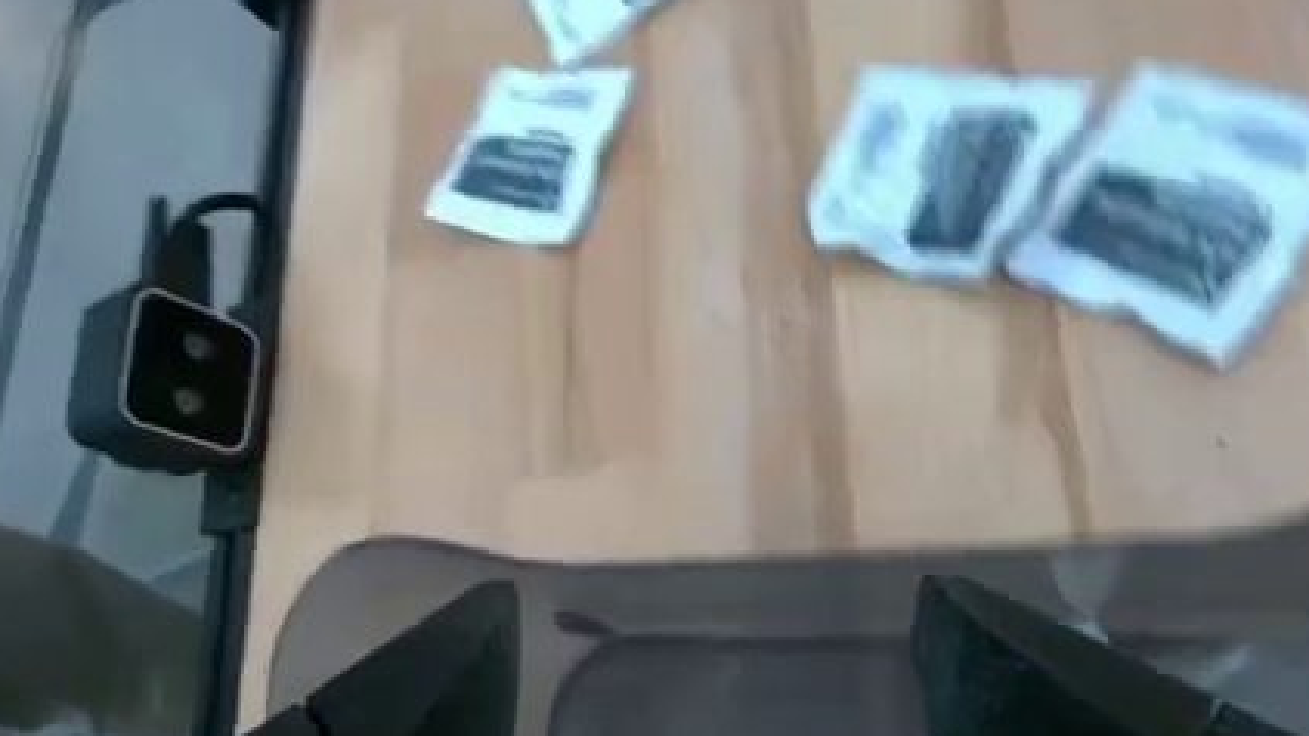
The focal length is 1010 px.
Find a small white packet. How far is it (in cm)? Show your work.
Pixel: (1214, 171)
Opposite edges: (1126, 310), (1265, 91)
Span in pixels = √((1265 - 1126)² + (310 - 91)²) = 259 px
True span ≈ 5.3 cm
Depth = focal length · true span / span in pixels = 1010 · 5.3 / 259 = 20.7 cm
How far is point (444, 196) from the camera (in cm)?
30.0
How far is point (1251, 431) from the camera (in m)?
0.188
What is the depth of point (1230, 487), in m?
0.187
